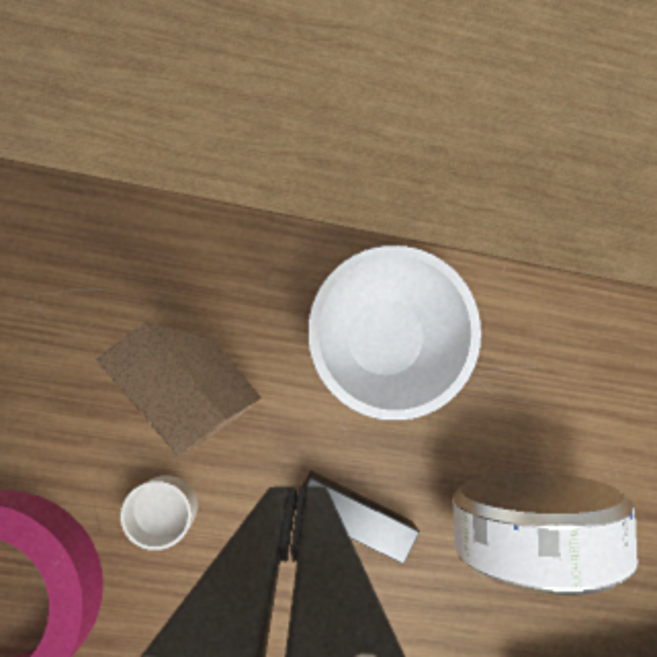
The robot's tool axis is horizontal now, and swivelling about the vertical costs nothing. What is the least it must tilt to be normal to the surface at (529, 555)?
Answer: 58 degrees
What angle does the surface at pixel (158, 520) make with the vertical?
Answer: 90 degrees
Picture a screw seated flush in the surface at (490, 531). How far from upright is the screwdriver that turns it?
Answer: 56 degrees
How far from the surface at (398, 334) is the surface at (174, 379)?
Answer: 144 mm
